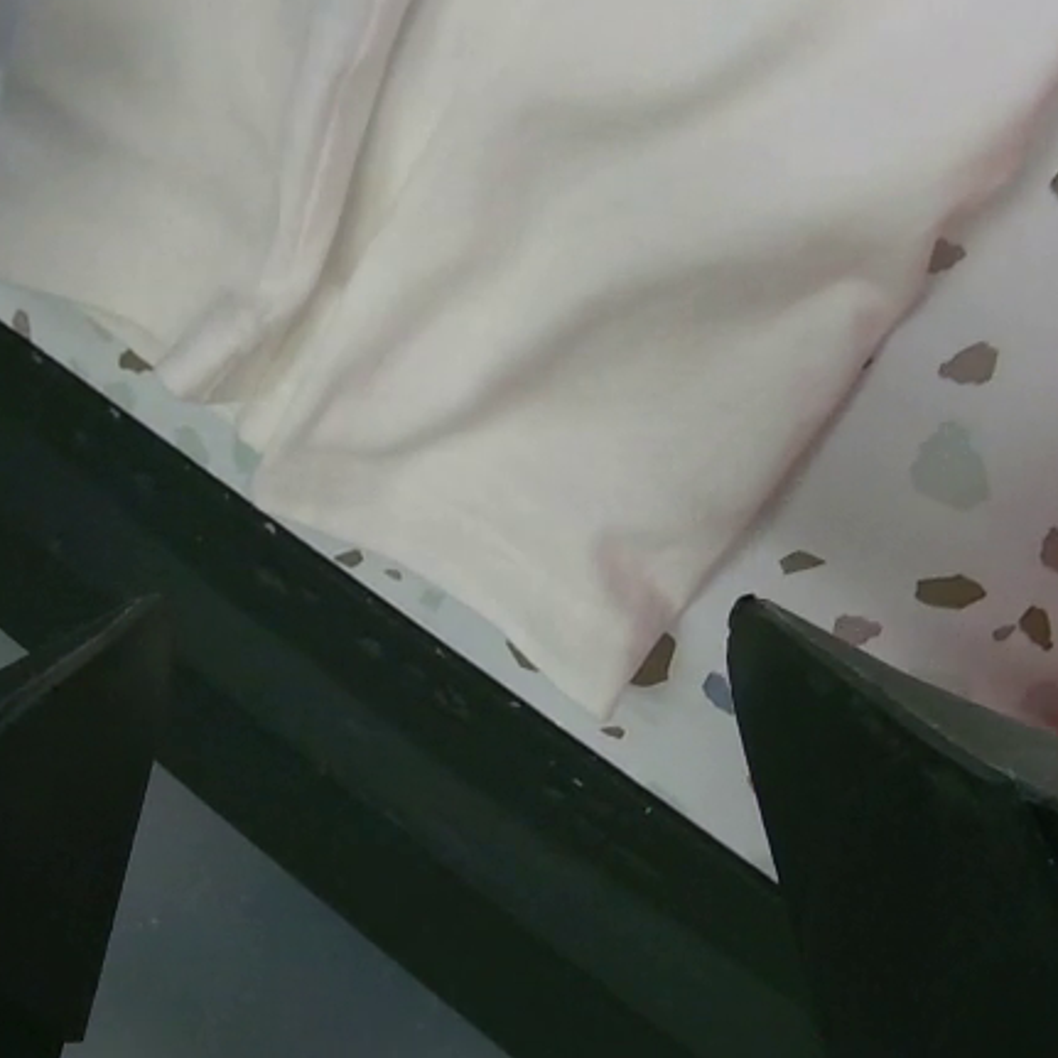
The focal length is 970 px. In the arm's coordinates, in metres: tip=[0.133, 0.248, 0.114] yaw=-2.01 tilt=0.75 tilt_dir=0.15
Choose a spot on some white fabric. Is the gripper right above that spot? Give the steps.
White fabric: pixel (678, 136)
Spot straight below the gripper: (643, 477)
Error right in the picture ~ 0.005 m
Error up in the picture ~ 0.079 m
Picture right, in the arm's axes = (cos(yaw), sin(yaw)) = (cos(-2.01), sin(-2.01)) = (-0.425, -0.905)
Picture up, in the arm's axes = (-sin(yaw), cos(yaw)) = (0.905, -0.425)
Move = error right * picture right + error up * picture up = 0.005 * (-0.425, -0.905) + 0.079 * (0.905, -0.425) = (0.069, -0.038) m
Goal = tip + move = (0.133, 0.248) + (0.069, -0.038) = (0.202, 0.210) m
Length of the move = sqrt(0.069**2 + (-0.038)**2) = 0.079 m
Lined up (within 0.02 m)? 0.079 >= 0.02, so no
